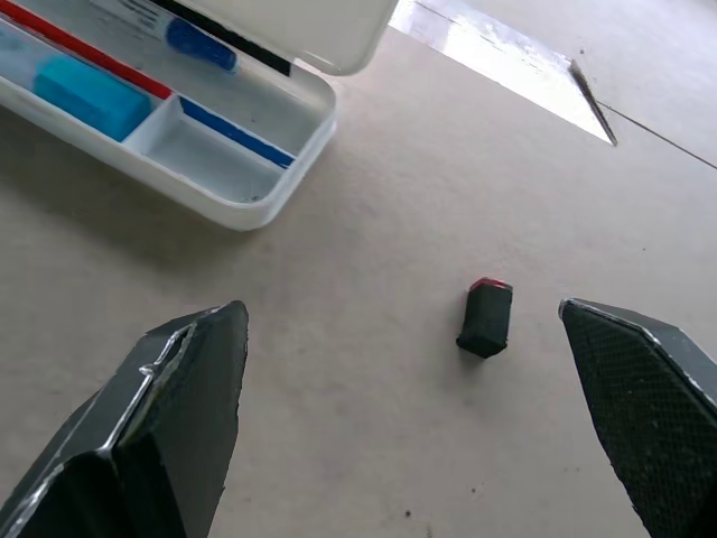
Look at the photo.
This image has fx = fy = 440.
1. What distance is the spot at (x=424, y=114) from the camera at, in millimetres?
It's 245 millimetres away.
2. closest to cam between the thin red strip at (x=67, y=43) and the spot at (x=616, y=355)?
Going with the spot at (x=616, y=355).
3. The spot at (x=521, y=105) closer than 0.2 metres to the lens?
no
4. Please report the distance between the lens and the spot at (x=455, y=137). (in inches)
Approximately 9.6 inches.
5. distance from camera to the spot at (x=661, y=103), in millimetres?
I'd estimate 306 millimetres.
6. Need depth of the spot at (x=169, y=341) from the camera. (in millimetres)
Its depth is about 72 millimetres.
